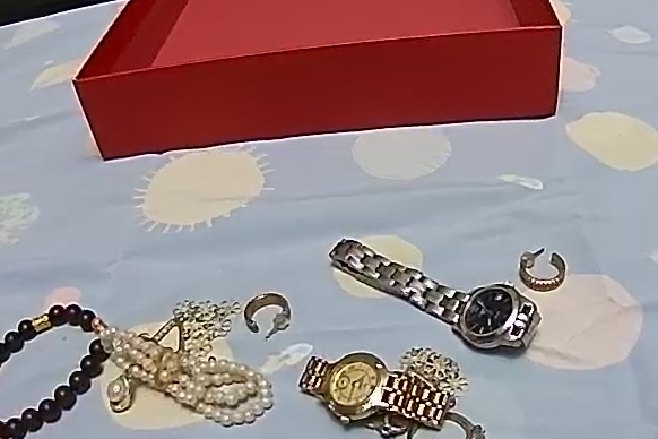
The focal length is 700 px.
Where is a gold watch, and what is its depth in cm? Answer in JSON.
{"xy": [357, 386], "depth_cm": 21.8}
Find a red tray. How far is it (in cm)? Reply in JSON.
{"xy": [370, 13], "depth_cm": 43.9}
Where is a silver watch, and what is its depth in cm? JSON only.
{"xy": [488, 319], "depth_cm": 23.9}
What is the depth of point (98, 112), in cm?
31.9
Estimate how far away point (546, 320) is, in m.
0.25
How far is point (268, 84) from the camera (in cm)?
31.5
